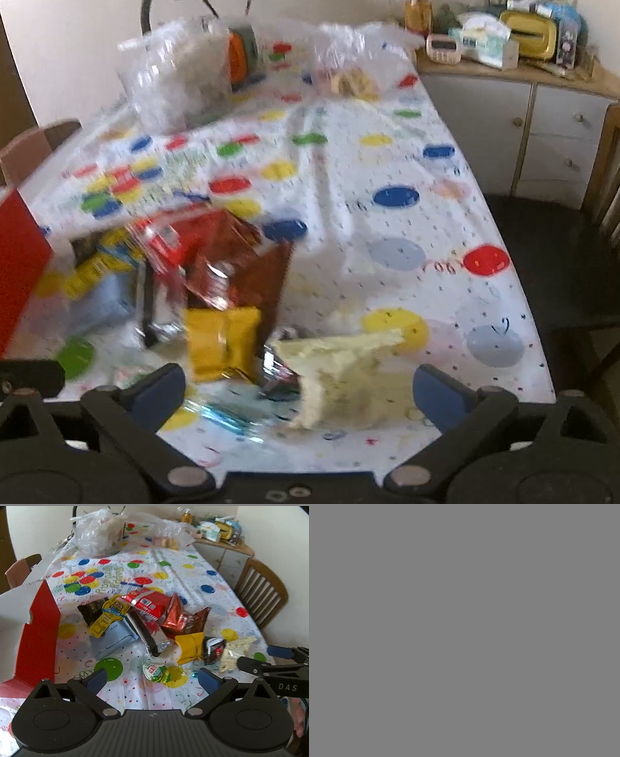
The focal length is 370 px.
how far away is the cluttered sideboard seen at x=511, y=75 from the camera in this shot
67.9 centimeters from the camera.

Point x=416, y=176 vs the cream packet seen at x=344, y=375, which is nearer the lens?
the cream packet seen at x=344, y=375

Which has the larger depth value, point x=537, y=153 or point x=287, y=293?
The farther one is point x=537, y=153.

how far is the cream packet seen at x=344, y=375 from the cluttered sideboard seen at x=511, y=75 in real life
79.5 centimeters

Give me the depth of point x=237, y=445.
Roughly 21.4 centimeters from the viewpoint.

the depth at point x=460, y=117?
I'd say 75.0 centimeters.

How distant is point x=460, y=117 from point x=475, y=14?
That's roughly 27.9 centimeters.

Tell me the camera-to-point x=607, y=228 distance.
Somewhere near 73.3 centimeters.

